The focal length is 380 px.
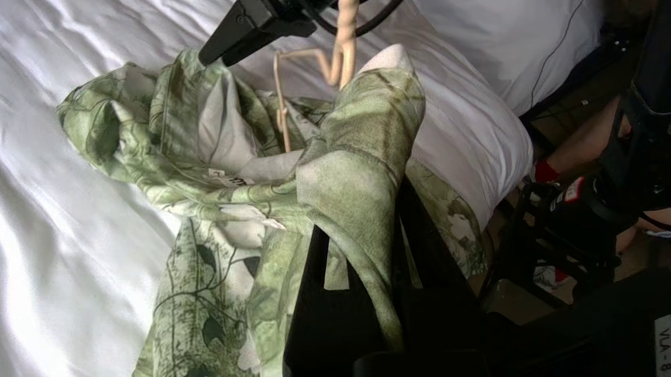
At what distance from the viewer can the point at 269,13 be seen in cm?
27.0

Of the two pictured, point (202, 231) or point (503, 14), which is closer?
point (202, 231)

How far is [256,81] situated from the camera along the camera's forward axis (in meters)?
0.44

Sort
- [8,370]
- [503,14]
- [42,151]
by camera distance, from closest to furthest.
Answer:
[8,370]
[42,151]
[503,14]

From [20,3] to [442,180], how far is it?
49.2cm

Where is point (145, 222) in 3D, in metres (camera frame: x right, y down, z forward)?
(-0.160, 0.029, 0.312)

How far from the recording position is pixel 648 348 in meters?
0.20

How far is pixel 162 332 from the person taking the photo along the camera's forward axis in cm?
24.9

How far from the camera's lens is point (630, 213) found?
0.46m

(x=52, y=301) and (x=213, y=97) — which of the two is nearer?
(x=52, y=301)

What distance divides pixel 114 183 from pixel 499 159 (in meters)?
0.53

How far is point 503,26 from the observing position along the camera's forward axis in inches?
42.98

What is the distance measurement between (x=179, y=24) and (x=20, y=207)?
0.863 ft

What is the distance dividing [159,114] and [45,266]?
5.50 inches

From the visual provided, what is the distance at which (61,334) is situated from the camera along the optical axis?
0.26 m

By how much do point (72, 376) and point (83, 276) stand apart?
0.07m

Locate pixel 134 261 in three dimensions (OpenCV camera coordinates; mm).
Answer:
(-161, 58, 295)

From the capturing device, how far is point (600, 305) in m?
0.25

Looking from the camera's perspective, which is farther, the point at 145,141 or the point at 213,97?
the point at 213,97

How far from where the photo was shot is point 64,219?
289 millimetres

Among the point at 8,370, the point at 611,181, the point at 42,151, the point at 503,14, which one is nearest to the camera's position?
the point at 8,370

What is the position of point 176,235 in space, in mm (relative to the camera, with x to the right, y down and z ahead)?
(-134, 40, 314)

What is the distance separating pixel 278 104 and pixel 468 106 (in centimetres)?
35.9
